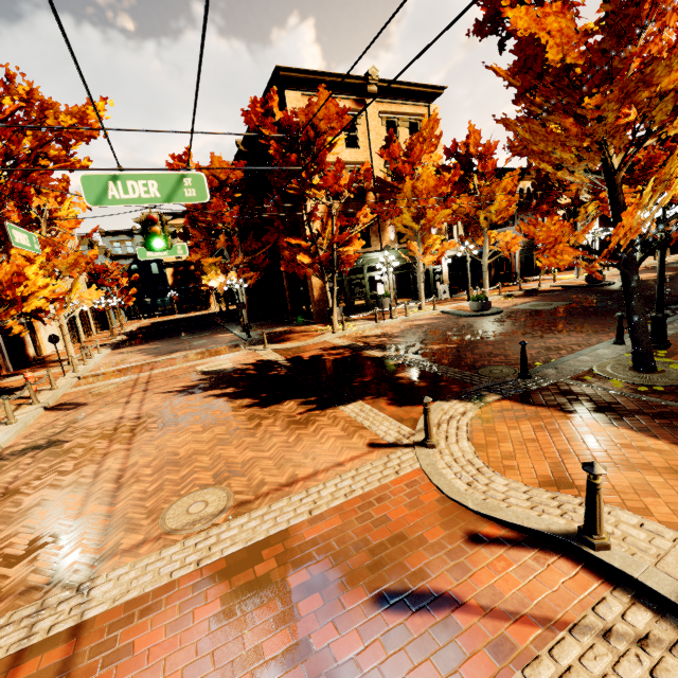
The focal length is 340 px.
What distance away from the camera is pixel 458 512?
423 centimetres

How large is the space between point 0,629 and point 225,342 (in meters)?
16.9

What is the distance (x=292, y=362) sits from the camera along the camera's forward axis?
42.2 ft

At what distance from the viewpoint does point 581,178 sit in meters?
7.35

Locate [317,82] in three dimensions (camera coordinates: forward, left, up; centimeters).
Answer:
(1916, 123, 1452)

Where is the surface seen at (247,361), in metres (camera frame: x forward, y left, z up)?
(14.16, 3.83, -0.95)

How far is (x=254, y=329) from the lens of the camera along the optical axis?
22.4 metres

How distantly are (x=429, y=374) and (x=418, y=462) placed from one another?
4344 mm

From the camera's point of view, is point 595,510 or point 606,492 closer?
point 595,510

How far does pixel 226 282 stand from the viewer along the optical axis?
21.0 meters

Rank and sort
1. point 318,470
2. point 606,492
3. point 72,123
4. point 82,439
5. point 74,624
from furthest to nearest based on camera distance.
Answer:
point 72,123 > point 82,439 > point 318,470 > point 606,492 > point 74,624

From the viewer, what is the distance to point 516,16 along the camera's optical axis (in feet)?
20.1

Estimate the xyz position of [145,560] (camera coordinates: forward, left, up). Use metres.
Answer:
(4.17, 2.38, -2.73)

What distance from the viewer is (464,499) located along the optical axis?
4.37 metres

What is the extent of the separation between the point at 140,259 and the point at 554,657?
14510 millimetres

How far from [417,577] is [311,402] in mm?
5467

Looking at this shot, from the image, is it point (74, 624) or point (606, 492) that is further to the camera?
point (606, 492)

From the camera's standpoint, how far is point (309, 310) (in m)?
23.0

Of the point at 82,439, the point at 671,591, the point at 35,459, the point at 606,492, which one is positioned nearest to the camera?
the point at 671,591

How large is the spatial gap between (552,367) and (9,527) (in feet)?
36.0

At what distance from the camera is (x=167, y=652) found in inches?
121

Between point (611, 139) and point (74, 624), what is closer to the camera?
point (74, 624)

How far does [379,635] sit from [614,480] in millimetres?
3436
